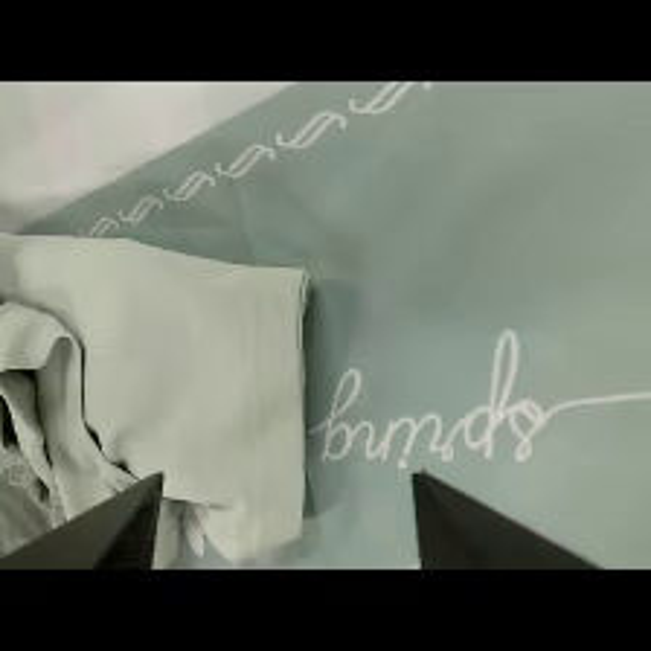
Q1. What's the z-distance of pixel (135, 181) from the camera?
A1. It's 13.1 in away.

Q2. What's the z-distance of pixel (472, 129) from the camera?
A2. It's 8.9 in away.

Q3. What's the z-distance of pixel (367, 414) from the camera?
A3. It's 10.9 in away.

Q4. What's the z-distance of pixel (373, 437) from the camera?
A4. It's 10.9 in away.

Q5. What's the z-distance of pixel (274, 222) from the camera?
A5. It's 11.2 in away.

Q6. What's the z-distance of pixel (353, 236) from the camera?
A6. It's 10.3 in away.

